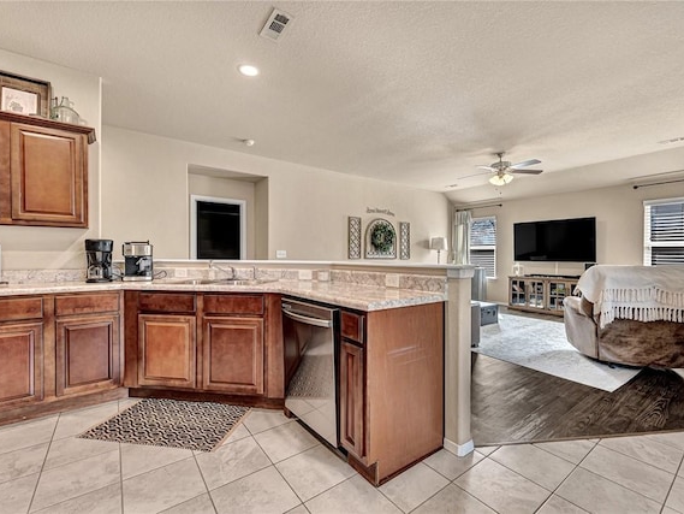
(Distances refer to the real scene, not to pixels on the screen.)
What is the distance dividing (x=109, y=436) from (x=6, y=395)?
75 cm

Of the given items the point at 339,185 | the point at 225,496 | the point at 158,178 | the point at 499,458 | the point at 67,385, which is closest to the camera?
the point at 225,496

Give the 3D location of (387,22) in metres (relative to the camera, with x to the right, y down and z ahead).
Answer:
(0.29, -1.49, 2.05)

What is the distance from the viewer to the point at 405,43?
2.26 m

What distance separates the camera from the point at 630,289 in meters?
2.97

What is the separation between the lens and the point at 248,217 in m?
5.26

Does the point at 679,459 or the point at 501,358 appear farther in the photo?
the point at 501,358

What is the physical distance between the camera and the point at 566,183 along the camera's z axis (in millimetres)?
5868

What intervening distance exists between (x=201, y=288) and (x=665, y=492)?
9.44 feet

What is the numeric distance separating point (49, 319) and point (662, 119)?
19.2ft

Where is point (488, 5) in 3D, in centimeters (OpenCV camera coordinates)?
(87, -148, 189)

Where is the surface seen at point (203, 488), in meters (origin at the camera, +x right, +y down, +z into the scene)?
(-0.67, 1.12, 1.59)

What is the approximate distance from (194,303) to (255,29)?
6.36ft

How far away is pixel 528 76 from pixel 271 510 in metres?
3.40

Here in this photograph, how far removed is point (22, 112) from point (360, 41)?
253 centimetres

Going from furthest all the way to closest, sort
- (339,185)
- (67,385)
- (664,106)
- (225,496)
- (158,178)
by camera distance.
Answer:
(339,185)
(158,178)
(664,106)
(67,385)
(225,496)

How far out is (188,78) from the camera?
109 inches

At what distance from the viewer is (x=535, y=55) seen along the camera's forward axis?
7.70 feet

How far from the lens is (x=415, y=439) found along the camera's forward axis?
69.6 inches

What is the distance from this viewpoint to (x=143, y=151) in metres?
3.96

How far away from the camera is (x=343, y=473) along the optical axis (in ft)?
5.58

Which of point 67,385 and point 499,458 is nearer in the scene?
point 499,458

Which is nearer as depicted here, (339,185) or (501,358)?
(501,358)
